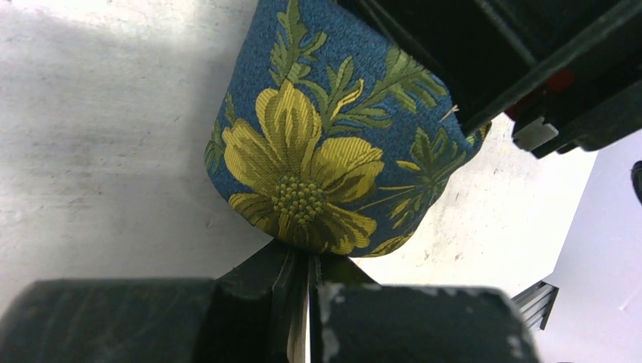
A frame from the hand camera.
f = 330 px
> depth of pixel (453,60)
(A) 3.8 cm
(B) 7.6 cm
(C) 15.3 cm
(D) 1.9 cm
B
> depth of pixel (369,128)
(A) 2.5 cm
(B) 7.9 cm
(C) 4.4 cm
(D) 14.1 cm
B
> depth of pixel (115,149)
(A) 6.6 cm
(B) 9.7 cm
B
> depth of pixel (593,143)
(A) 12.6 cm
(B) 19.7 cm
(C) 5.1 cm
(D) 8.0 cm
D
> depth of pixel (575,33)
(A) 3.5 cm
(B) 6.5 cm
B
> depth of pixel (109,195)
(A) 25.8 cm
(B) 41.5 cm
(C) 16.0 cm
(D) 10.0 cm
D
